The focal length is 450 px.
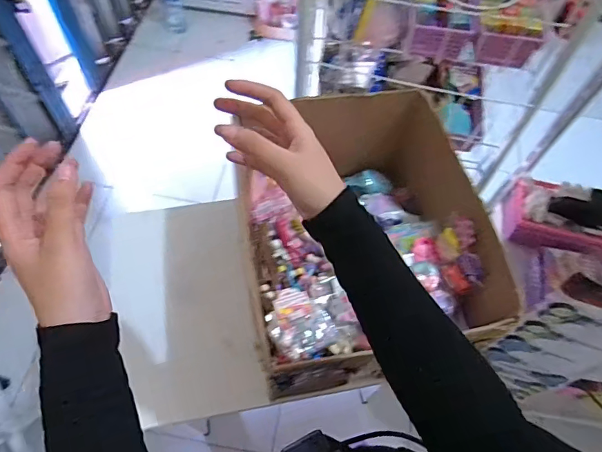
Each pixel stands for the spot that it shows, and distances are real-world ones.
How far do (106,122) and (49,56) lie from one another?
41.4 cm

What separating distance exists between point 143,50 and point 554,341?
1.956 metres

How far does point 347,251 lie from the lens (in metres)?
0.402

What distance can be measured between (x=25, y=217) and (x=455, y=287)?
0.551 m

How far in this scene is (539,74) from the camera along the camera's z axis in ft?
2.679

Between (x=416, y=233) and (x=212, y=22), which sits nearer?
(x=416, y=233)

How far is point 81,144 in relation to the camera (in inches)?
69.62

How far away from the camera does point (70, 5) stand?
1670 millimetres

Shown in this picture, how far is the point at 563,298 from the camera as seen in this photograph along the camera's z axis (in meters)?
0.594

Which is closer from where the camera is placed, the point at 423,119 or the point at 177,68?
the point at 423,119

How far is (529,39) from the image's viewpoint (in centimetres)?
74.2

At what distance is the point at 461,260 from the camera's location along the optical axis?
0.651 meters

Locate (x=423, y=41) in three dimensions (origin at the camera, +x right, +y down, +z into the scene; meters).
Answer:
(0.224, -0.337, 0.821)

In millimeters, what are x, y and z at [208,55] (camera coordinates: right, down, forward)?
(-433, -799, 2113)

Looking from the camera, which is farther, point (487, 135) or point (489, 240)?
point (487, 135)

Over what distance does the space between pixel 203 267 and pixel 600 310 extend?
2.008 ft

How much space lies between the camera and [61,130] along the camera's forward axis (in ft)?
5.495

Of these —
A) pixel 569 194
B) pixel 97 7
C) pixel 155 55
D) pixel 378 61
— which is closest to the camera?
pixel 569 194

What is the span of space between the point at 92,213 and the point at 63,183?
1.420 meters

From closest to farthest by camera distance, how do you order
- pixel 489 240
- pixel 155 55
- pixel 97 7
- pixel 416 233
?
pixel 489 240 → pixel 416 233 → pixel 97 7 → pixel 155 55

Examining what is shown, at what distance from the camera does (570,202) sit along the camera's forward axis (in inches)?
35.48

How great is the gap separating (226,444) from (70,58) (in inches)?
65.97

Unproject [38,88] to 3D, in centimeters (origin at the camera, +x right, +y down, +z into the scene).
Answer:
(-89.3, -46.6, 152.9)
